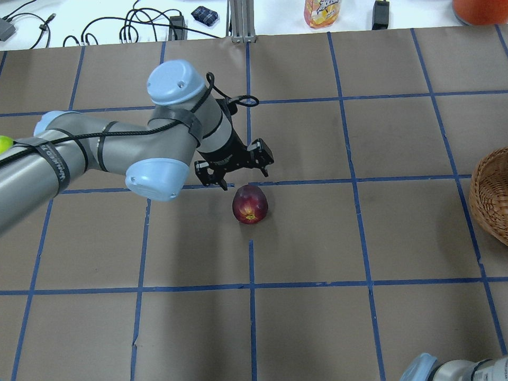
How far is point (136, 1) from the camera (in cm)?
128.4
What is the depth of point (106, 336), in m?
0.76
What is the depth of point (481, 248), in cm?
79.6
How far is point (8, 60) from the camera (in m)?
1.10
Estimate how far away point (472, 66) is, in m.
0.99
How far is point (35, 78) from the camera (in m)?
1.06
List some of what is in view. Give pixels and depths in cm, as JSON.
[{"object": "grey box device", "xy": [2, 28], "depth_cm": 122.8}, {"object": "dark blue checkered pouch", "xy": [208, 17], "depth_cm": 120.8}, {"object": "black power adapter", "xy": [181, 34], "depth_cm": 117.1}]
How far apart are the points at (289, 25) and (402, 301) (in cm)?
90.0
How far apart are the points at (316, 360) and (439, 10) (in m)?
1.12
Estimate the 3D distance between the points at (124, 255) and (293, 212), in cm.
39.6
